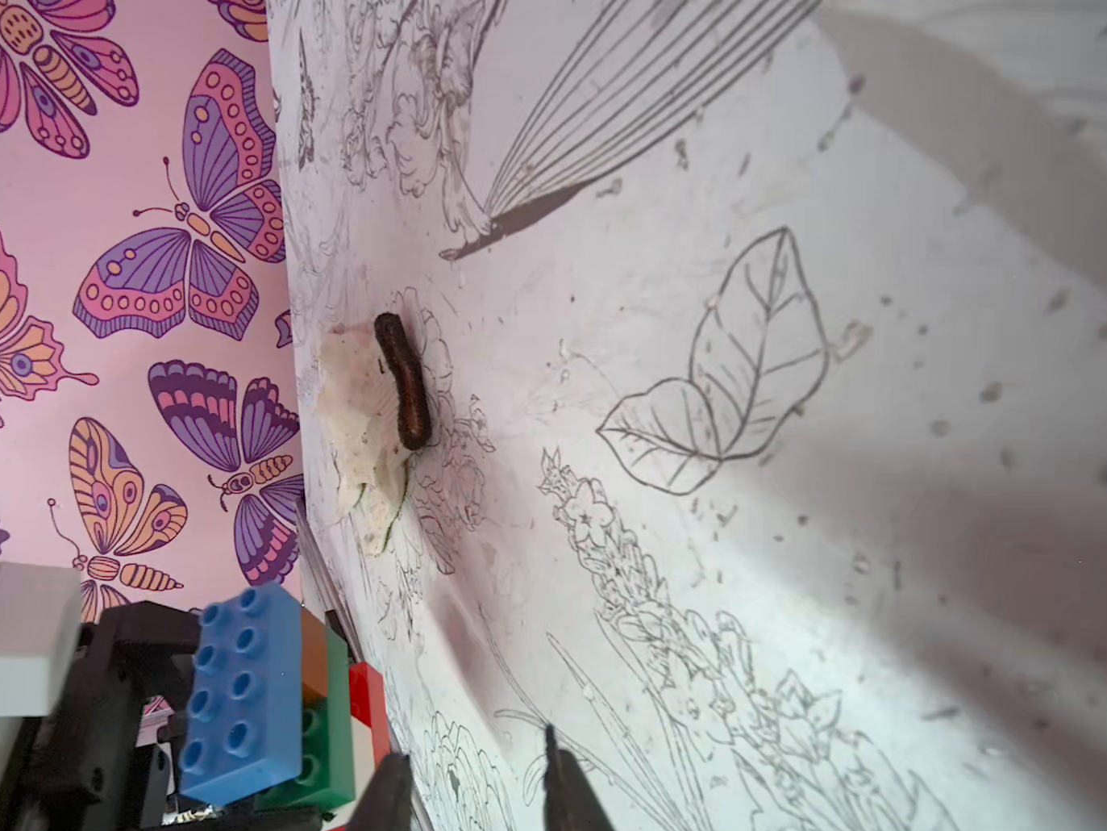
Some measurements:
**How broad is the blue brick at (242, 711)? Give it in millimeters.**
38 mm, roughly.

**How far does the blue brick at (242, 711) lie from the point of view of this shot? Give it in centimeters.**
It's roughly 18 cm from the lens.

